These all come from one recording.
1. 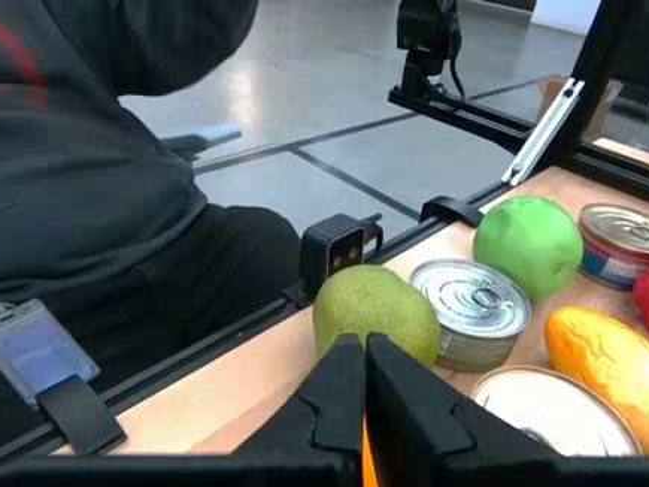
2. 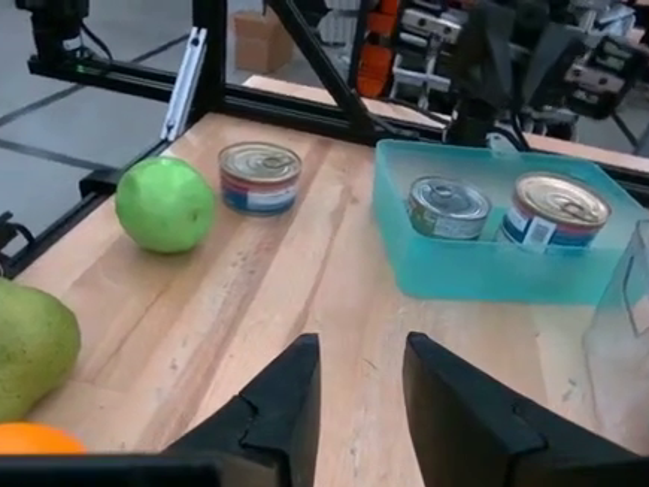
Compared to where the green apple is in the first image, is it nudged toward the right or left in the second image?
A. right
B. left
B.
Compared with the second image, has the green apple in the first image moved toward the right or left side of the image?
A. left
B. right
B.
